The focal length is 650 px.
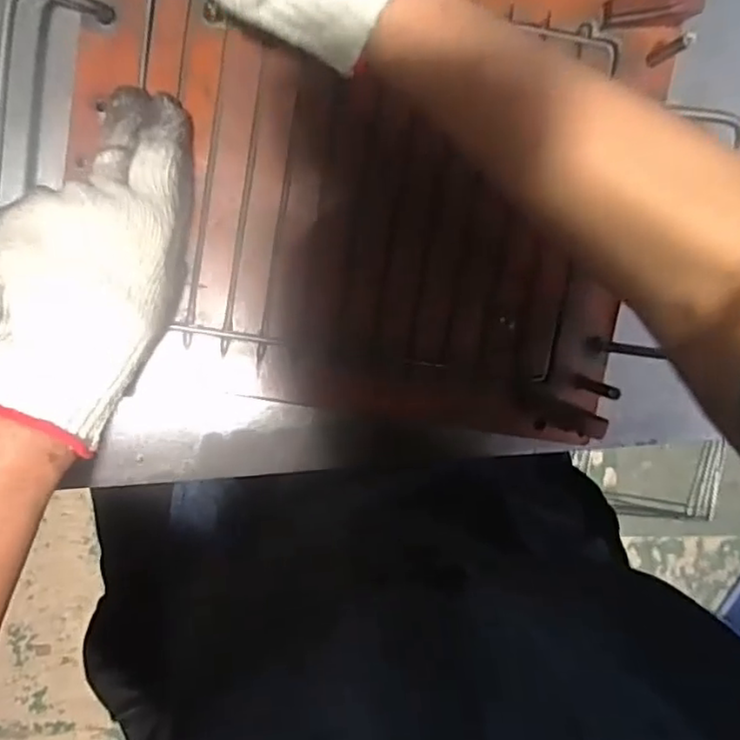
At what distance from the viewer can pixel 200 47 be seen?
32.4 cm

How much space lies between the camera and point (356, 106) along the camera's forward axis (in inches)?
13.29

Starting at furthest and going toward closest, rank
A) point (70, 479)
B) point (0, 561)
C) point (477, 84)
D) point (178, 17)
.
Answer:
point (70, 479) → point (178, 17) → point (477, 84) → point (0, 561)

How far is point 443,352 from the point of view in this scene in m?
0.37

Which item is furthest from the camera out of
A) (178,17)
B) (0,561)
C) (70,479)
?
(70,479)

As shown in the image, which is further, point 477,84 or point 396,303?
point 396,303

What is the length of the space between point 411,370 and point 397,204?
9.0 centimetres

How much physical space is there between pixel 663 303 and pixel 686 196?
1.89 inches

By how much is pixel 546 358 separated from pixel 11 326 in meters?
0.28

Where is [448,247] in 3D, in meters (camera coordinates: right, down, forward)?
(0.041, -0.067, 0.360)

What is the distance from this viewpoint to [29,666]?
1.05 m

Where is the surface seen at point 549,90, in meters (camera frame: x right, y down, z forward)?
(0.068, -0.109, 0.264)

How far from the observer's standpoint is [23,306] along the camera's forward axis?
26.3 centimetres

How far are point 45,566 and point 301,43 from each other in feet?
3.50

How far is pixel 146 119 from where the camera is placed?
0.30 metres

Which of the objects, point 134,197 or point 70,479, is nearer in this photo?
point 134,197

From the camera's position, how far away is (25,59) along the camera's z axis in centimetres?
31.6

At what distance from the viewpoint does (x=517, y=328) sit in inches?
14.69

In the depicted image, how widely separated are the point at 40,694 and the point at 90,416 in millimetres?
1054

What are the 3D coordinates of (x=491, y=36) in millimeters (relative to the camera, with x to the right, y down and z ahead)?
(46, -130, 261)

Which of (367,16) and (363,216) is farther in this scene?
(363,216)

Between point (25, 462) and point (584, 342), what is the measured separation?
0.969 ft

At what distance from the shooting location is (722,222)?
267mm
